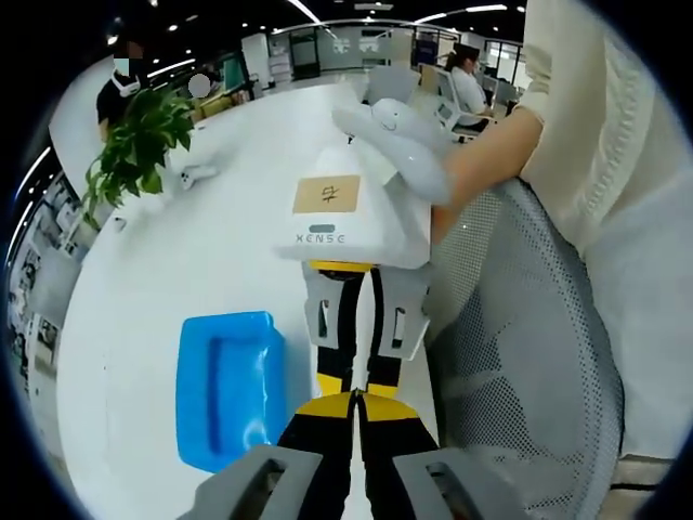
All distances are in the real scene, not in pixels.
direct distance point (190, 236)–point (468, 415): 20.9 in
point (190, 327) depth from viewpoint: 8.1 in
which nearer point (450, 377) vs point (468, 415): Point (468, 415)
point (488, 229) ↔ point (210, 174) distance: 24.7 in
